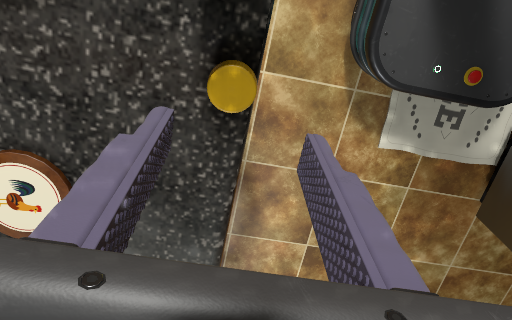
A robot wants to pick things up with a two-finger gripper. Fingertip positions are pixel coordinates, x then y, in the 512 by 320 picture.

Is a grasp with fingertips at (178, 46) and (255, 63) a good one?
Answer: No

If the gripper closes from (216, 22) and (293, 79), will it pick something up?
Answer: No

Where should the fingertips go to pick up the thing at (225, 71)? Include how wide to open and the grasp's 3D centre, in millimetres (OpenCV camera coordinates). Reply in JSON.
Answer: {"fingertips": [[195, 80], [270, 89]], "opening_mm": 61, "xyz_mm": [-18, -61, 307]}

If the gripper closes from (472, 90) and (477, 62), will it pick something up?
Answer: Yes

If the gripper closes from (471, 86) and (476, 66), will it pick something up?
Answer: Yes

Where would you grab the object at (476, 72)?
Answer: [[471, 88], [476, 64]]

